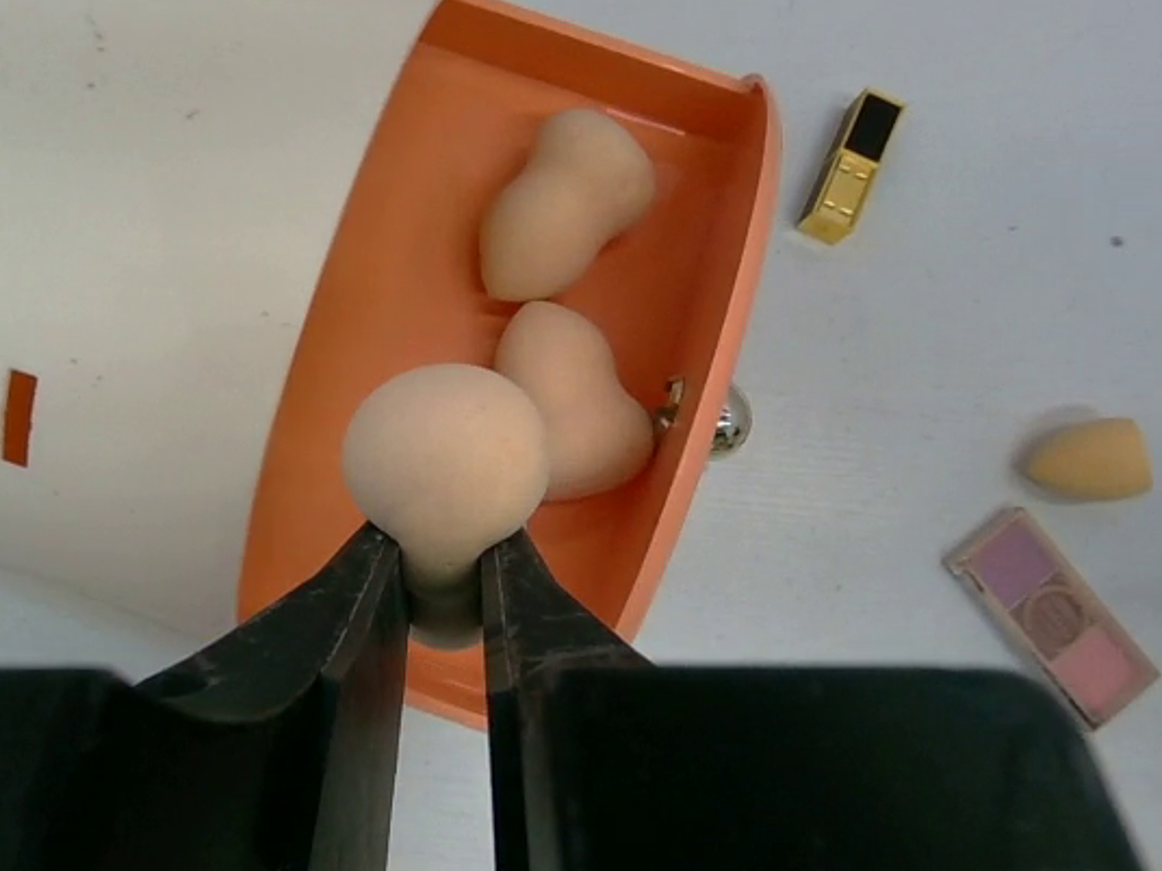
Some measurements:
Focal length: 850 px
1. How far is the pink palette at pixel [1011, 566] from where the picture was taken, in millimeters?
about 419 mm
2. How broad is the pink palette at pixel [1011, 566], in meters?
about 0.044 m
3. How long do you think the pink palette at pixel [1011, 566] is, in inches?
about 4.3 in
